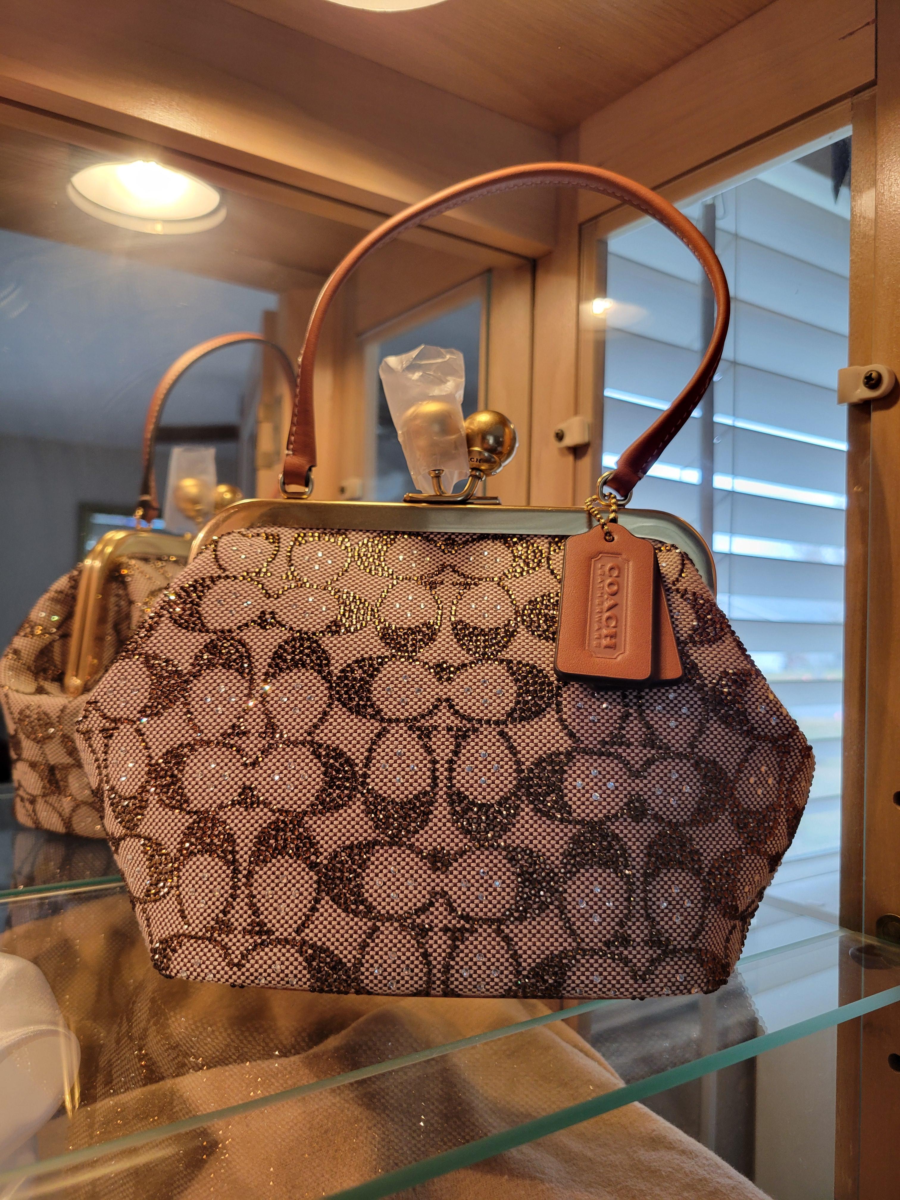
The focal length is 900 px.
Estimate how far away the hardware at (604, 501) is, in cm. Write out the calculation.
Endpoints: (609, 469), (613, 541)
Physical size ~ 2.5 cm
Size in the image = sqrt((613 - 609)**2 + (541 - 469)**2) = 72 px
Distance = focal length * physical size / size in the image = 900 * 2.5 / 72 = 31.2 cm
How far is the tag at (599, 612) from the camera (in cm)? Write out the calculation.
Endpoints: (613, 523), (602, 678)
Physical size ~ 5.1 cm
Size in the image = sqrt((613 - 602)**2 + (678 - 523)**2) = 155 px
Distance = focal length * physical size / size in the image = 900 * 5.1 / 155 = 29.6 cm
